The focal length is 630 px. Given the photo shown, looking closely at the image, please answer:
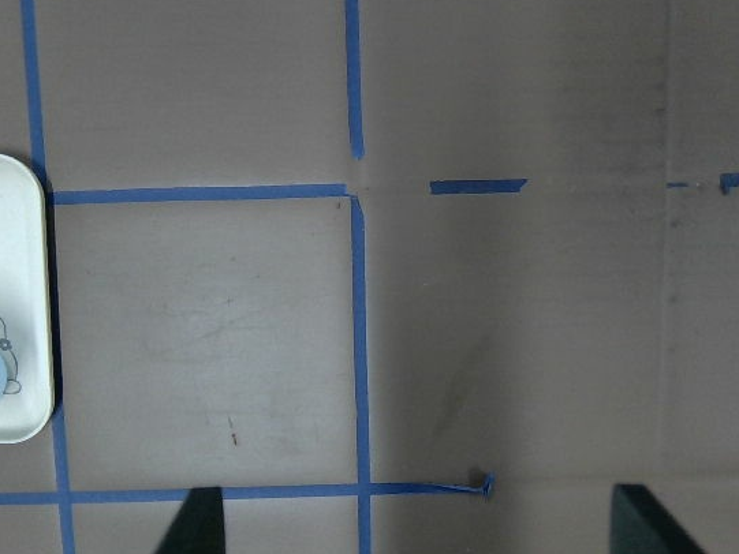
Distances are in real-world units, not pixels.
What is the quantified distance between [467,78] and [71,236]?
32.6 cm

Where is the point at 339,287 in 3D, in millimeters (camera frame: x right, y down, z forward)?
(-23, 8, 493)

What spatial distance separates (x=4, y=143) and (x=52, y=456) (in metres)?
0.25

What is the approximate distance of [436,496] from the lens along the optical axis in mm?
515

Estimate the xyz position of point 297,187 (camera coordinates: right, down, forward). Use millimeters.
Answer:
(-55, -69, 483)

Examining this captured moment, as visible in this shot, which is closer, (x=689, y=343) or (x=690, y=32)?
(x=690, y=32)

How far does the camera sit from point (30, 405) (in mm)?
499

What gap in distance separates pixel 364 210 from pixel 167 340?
185mm

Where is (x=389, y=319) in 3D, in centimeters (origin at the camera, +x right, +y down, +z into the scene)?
(1.6, 3.4, 49.7)

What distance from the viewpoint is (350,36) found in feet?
1.54

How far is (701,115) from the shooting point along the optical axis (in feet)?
1.56

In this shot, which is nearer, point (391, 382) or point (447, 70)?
point (447, 70)

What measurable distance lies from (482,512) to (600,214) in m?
0.26

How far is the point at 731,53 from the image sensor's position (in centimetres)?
47.1

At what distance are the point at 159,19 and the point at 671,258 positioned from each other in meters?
0.43

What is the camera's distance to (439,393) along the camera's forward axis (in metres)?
0.50

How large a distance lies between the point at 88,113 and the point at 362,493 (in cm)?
36.5

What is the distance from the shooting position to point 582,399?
0.51 m

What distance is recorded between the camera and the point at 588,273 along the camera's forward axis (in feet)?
1.61

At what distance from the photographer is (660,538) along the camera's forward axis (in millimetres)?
121
